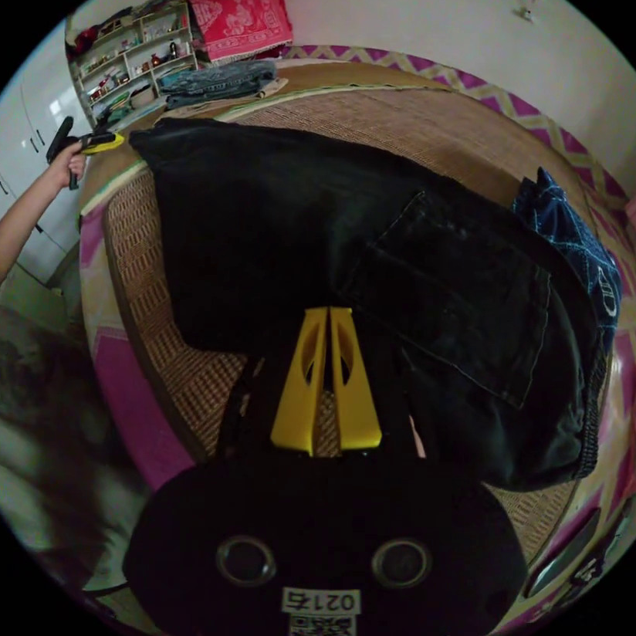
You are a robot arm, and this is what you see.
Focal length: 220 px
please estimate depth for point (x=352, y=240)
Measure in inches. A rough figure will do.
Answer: 9 inches
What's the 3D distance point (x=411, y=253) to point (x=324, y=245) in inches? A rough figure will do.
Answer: 4 inches
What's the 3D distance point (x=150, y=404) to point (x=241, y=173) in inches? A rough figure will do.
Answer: 14 inches
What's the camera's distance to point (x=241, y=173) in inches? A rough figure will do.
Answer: 12 inches
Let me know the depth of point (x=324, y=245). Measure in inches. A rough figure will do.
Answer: 9 inches
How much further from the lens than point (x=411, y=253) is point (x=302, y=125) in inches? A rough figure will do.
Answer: 8 inches
